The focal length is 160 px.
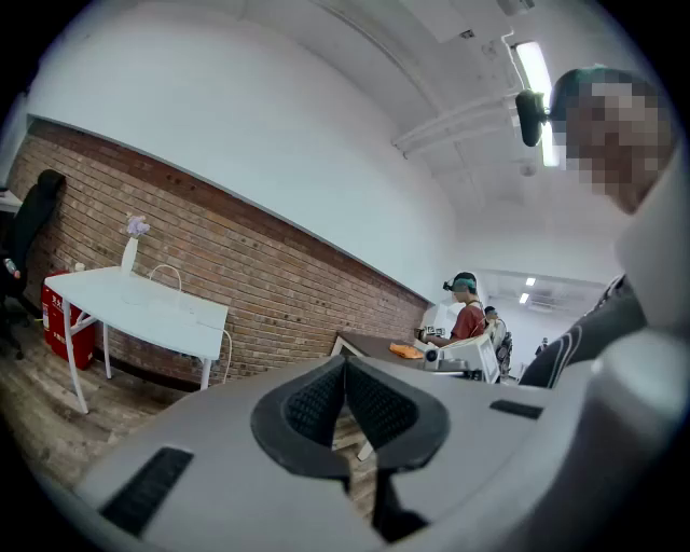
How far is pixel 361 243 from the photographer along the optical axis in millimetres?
1353

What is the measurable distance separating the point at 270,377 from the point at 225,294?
1145 millimetres

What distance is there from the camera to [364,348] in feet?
4.135

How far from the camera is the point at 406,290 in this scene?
2064mm

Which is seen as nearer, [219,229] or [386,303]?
[219,229]

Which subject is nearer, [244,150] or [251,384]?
[251,384]

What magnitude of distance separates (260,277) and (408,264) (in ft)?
4.874

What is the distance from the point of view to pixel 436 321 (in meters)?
2.354

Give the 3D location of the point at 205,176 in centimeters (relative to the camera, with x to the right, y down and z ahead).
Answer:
(-79.2, -56.7, 66.7)

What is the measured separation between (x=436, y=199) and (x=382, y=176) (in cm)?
114.2

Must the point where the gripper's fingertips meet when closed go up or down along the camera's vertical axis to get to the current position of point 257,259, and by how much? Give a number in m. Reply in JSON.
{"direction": "up", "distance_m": 0.169}

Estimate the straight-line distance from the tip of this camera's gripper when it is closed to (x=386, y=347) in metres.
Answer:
1.585

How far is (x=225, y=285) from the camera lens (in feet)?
3.057

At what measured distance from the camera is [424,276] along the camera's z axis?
2.013m

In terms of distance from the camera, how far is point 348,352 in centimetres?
134.9

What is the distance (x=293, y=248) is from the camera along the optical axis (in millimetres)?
1176

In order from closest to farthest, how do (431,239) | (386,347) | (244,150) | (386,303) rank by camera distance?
(244,150) → (386,347) → (386,303) → (431,239)

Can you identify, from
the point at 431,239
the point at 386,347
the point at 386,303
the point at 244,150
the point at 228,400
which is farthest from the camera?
the point at 431,239

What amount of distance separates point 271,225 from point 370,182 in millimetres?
929

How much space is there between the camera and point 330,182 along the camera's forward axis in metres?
1.121

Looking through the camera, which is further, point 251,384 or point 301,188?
point 301,188

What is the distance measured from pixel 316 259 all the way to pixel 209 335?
2.982 ft

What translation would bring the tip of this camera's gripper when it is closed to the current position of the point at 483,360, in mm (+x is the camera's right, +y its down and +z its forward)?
(169, 55, 47)

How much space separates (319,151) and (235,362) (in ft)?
5.570

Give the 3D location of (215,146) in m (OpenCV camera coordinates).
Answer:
(-0.770, -0.772, 0.653)

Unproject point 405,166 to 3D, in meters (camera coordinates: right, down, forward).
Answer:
(0.698, -1.261, 1.604)

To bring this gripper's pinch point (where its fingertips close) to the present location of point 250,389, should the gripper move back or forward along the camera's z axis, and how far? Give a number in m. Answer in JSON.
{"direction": "back", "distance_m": 0.050}
